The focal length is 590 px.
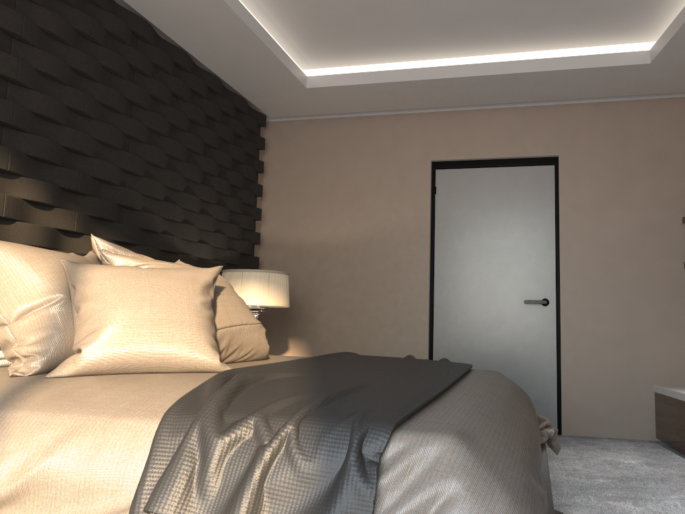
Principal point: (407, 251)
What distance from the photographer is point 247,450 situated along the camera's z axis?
1.26 meters

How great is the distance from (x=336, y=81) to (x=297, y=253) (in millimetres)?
1456

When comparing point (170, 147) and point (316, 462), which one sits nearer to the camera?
point (316, 462)

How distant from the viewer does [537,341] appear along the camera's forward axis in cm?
445

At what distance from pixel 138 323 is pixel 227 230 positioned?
2.61 metres

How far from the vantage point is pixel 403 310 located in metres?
4.66

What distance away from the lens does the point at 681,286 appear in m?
4.23

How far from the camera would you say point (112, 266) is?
6.41ft

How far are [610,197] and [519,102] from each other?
1025 mm

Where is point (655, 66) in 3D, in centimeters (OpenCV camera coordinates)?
(164, -122, 388)

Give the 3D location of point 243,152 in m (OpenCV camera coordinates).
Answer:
(-1.27, -0.76, 4.55)

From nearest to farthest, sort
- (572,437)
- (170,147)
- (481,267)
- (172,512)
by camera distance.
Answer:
(172,512) → (170,147) → (572,437) → (481,267)

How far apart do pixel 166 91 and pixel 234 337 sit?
2.02m

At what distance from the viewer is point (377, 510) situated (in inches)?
46.2

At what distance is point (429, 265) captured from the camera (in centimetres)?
465

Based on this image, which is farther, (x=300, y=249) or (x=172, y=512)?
(x=300, y=249)

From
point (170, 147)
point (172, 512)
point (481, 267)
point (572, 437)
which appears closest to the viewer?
point (172, 512)

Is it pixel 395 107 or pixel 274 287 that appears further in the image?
pixel 395 107

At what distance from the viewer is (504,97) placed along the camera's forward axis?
14.6 feet

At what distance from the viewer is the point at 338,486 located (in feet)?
3.87

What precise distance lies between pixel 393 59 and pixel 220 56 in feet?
3.93

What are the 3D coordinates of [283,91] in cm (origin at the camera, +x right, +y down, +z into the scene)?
(-93, -120, 443)

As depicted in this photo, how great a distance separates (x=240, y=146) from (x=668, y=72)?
3144 mm
